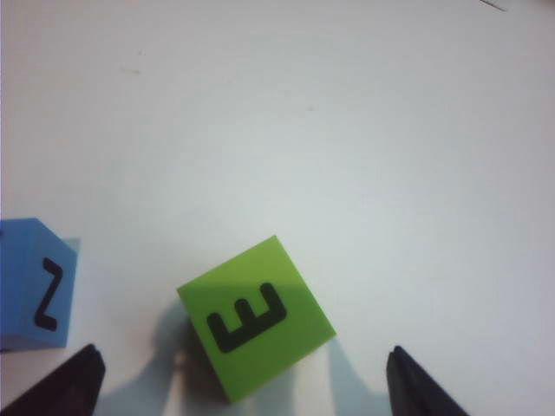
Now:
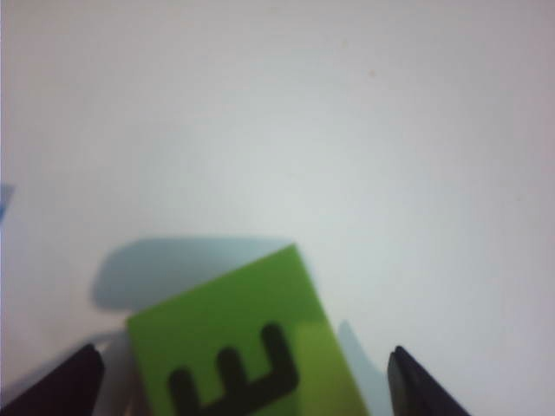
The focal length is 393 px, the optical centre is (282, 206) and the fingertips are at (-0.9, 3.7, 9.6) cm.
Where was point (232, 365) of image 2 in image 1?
[244, 308]
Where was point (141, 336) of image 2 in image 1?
[188, 297]
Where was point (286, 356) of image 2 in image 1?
[277, 300]
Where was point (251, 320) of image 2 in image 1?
[253, 282]
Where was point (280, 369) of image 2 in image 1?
[274, 308]
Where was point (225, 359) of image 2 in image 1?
[239, 305]
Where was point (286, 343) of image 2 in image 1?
[276, 293]
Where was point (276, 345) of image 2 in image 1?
[270, 294]
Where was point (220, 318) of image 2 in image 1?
[233, 283]
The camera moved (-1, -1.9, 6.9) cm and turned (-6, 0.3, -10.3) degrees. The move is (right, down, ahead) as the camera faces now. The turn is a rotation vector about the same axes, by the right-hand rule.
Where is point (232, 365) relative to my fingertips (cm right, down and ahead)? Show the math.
Match in image 1: (244, 308)
Lens distortion: small
With the camera's turn undone = (244, 308) rotated by (6, -0.3, 10.3) degrees = (229, 257)
Shift in y = 257 - 365 = -108 px
Pixels from centre = 257 - 206 = 51 px
Depth = (focal length * move down - pixels from centre * move ahead) / shift = (393 * (-1.9) - 51 * 6.9) / (-108) = (-746.7 - 351.9) / (-108) = -1098.6 / (-108) = 10.2 cm
Right of the camera = (x - centre x) * depth / focal length = (232 - 282) * 10.2 / 393 = -1.3 cm
Down from the camera = (y - centre y) * depth / focal length = (365 - 206) * 10.2 / 393 = 4.1 cm
Offset = (right, down, depth) - fingertips = (-1.3, 4.1, 10.2) - (-0.9, 3.7, 9.6) = (-0.4, 0.4, 0.6) cm
If I closed now, would that point be between the fingertips? yes
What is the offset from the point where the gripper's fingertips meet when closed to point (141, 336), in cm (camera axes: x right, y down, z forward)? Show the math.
Match in image 1: (188, 297)
Lens distortion: small
With the camera's turn undone = (188, 297) rotated by (6, -0.3, 10.3) degrees = (176, 237)
Shift in y = 237 - 336 = -99 px
Pixels from centre = 237 - 206 = 31 px
Depth = (focal length * move down - pixels from centre * move ahead) / shift = (393 * (-1.9) - 31 * 6.9) / (-99) = (-746.7 - 213.9) / (-99) = -960.6 / (-99) = 9.7 cm
Right of the camera = (x - centre x) * depth / focal length = (141 - 282) * 9.7 / 393 = -3.5 cm
Down from the camera = (y - centre y) * depth / focal length = (336 - 206) * 9.7 / 393 = 3.2 cm
Offset = (right, down, depth) - fingertips = (-3.5, 3.2, 9.7) - (-0.9, 3.7, 9.6) = (-2.6, -0.5, 0.1) cm
If I closed now, would that point be between the fingertips? maybe
